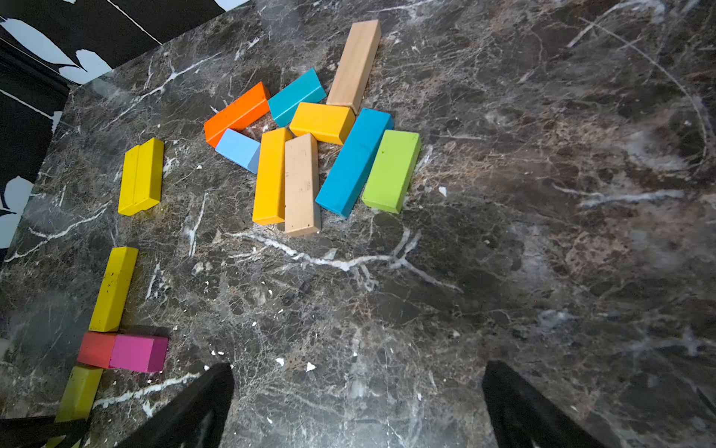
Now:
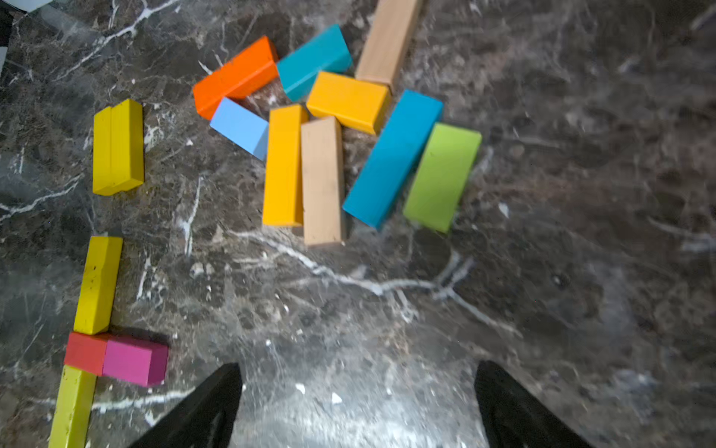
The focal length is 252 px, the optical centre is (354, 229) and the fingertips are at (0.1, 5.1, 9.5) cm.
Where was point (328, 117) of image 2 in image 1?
[305, 134]
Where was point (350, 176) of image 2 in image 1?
[323, 178]
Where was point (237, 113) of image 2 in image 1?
[237, 139]
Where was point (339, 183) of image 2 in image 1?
[314, 183]
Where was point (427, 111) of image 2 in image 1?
[379, 121]
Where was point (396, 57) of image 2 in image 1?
[356, 86]
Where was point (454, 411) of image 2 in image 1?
[410, 364]
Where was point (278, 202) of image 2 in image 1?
[264, 203]
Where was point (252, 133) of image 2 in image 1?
[247, 152]
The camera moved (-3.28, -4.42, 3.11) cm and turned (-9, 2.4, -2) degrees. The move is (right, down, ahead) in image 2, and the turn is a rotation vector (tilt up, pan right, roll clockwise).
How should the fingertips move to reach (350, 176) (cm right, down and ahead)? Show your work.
Match in image 1: (323, 178)
Lens distortion: small
Corrected for the turn = (323, 178) rotated by (9, -2.4, 2) degrees = (313, 133)
Disparity in y = 133 - 176 = -43 px
Pixels from centre = 133 - 229 = -96 px
Depth = (focal length * move down - pixels from centre * move ahead) / disparity = (252 * (-4.42) - (-96) * 3.11) / (-43) = (-1113.84 - (-298.56)) / (-43) = -815.28 / (-43) = 19.0 cm
Right of the camera ≈ -0.3 cm
Down from the camera ≈ -3.7 cm
Offset = (right, down, depth) - fingertips = (-0.3, -3.7, 19.0) - (0.1, 5.1, 9.5) = (-0.4, -8.8, 9.5) cm
Between the fingers? no
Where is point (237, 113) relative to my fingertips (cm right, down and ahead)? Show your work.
Match in image 1: (237, 139)
Lens distortion: small
Corrected for the turn = (237, 139) rotated by (9, -2.4, 2) degrees = (219, 84)
Disparity in y = 84 - 113 = -29 px
Pixels from centre = 84 - 229 = -145 px
Depth = (focal length * move down - pixels from centre * move ahead) / disparity = (252 * (-4.42) - (-145) * 3.11) / (-29) = (-1113.84 - (-450.95)) / (-29) = -662.89 / (-29) = 22.9 cm
Right of the camera ≈ -10.6 cm
Down from the camera ≈ -9.9 cm
Offset = (right, down, depth) - fingertips = (-10.6, -9.9, 22.9) - (0.1, 5.1, 9.5) = (-10.7, -15.0, 13.4) cm
Between the fingers? no
